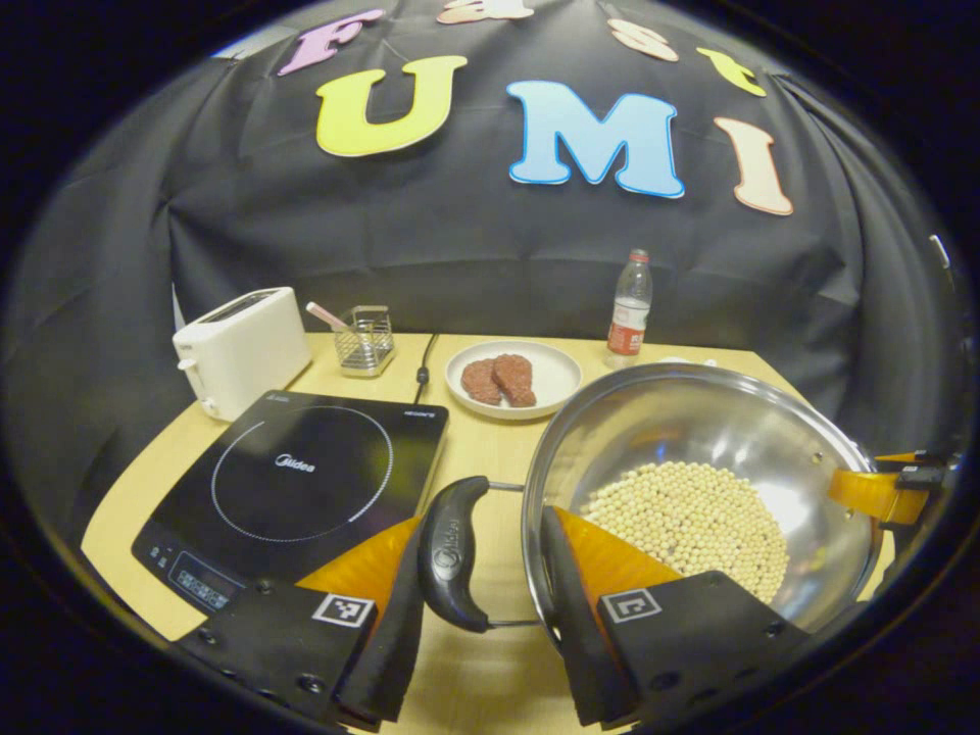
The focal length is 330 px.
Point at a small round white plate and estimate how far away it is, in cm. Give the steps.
Pixel: (556, 371)
Endpoints: (446, 380), (581, 380)
Size in pixels = 581 - 446 = 135 px
True size ≈ 21.1 cm
Distance from the camera = focal length * true size / size in pixels = 330 * 21.1 / 135 = 51.6 cm
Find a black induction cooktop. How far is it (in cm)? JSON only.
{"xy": [311, 476], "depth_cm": 27.2}
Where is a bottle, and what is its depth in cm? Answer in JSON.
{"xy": [633, 294], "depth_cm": 46.4}
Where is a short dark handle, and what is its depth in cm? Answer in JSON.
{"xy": [447, 547], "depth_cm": 10.5}
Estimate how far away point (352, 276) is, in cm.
62.2
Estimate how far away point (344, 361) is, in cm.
54.1
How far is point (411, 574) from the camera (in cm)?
9.2
